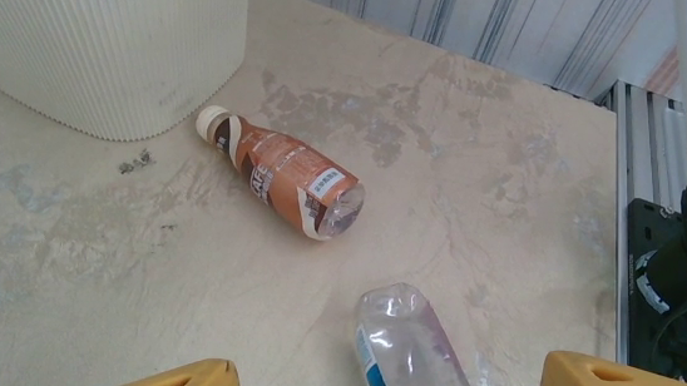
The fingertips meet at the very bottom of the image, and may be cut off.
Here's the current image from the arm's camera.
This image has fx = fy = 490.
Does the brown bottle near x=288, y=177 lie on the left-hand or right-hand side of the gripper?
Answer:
Left, that's it.
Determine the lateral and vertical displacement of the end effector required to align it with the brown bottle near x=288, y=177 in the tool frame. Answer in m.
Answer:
It's 0.074 metres to the left and 0.077 metres down.
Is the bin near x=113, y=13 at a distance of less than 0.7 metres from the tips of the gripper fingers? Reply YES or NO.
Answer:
YES
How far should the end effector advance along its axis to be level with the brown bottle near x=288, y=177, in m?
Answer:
Still 0.270 metres.
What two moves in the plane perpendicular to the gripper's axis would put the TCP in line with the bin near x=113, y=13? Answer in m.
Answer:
To line the gripper up with the bin near x=113, y=13 in its own frame, it should move 0.177 metres to the left and 0.042 metres up.
